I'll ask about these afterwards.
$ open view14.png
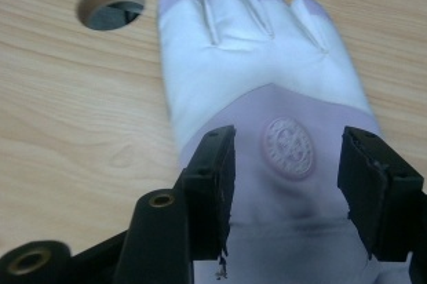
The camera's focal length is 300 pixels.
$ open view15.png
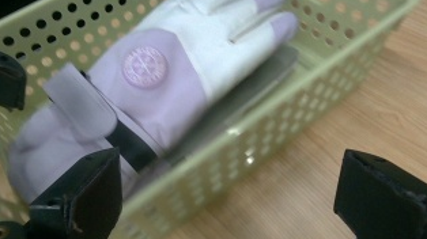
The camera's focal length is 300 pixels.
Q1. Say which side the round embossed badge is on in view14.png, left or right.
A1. right

